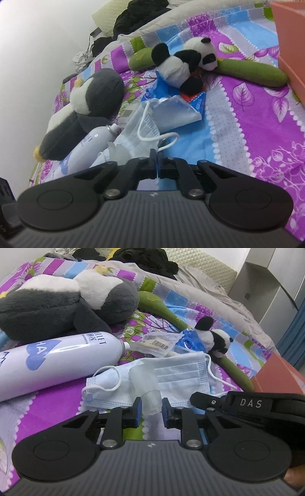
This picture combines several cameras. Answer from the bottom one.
### Is the spot at pixel (169,418) at a shallower depth than the spot at pixel (94,386)?
Yep

### Which one is closer up, the translucent cap @ (152,402) or the spot at pixel (116,301)?
From the camera's viewpoint, the closer of the translucent cap @ (152,402) and the spot at pixel (116,301) is the translucent cap @ (152,402).

### which is nearer, the spot at pixel (94,353) or the spot at pixel (135,409)
Out of the spot at pixel (94,353) and the spot at pixel (135,409), closest to the camera is the spot at pixel (135,409).

### Compute the norm of the vector from the translucent cap @ (152,402) to the spot at pixel (94,386).
distance from the translucent cap @ (152,402) to the spot at pixel (94,386) is roughly 6.5 centimeters

### What's the camera depth reading for the spot at pixel (151,370)?
The distance between the camera and the spot at pixel (151,370) comes out to 17.6 centimeters.

### In this picture, how far from the camera is the spot at pixel (158,275)?
Looking through the camera, the spot at pixel (158,275) is about 61.6 centimeters away.

### Calculate the distance from the spot at pixel (116,301) to the spot at pixel (158,275).
distance from the spot at pixel (116,301) to the spot at pixel (158,275) is roughly 53.7 centimeters

### Estimate, in the real 3D scene, the distance from the spot at pixel (151,370) to the spot at pixel (135,409).
From the spot at pixel (151,370) to the spot at pixel (135,409) it is 7.8 centimeters.

